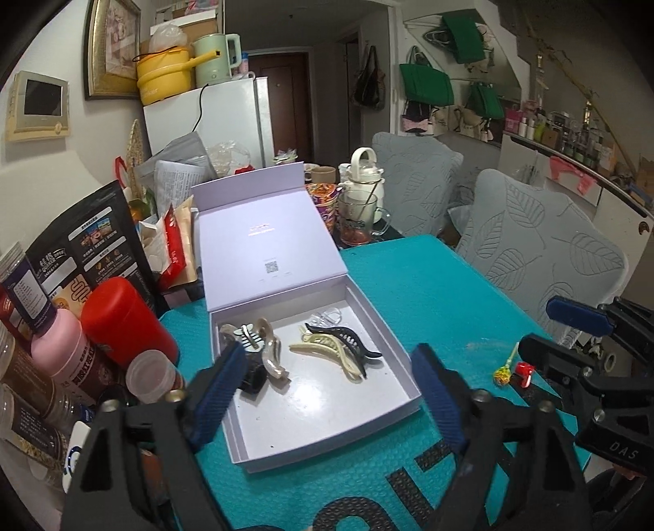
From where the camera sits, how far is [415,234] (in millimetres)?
791

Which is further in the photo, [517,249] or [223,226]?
[517,249]

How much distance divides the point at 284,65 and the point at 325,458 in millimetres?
4159

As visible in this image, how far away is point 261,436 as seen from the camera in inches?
9.85

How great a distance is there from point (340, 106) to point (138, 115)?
106.04 inches

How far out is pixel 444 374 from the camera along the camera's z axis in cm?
8.5

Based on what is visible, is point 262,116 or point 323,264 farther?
point 262,116

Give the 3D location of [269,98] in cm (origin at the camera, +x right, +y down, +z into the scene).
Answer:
(-82.2, -263.0, 295.3)

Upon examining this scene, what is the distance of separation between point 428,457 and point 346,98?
10.881 ft

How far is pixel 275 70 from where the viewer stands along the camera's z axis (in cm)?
269.5

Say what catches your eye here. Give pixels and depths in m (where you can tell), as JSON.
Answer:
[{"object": "red canister", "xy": [122, 320], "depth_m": 0.231}, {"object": "beige clip", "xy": [272, 355], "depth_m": 0.307}, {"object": "pink jar", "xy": [61, 351]}, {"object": "clear clip", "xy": [325, 317]}, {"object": "open lilac box", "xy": [380, 333], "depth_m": 0.327}, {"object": "small yellow stick toy", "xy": [504, 368], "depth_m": 0.274}]

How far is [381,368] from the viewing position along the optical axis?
0.320 metres

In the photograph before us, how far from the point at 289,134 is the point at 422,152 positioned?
130.26 inches

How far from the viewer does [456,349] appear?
333mm

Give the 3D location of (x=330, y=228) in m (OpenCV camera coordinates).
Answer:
(0.010, -0.114, 0.584)

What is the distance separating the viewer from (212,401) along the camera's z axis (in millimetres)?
77

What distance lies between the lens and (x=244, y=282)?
36.5cm

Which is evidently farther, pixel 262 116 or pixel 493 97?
pixel 493 97
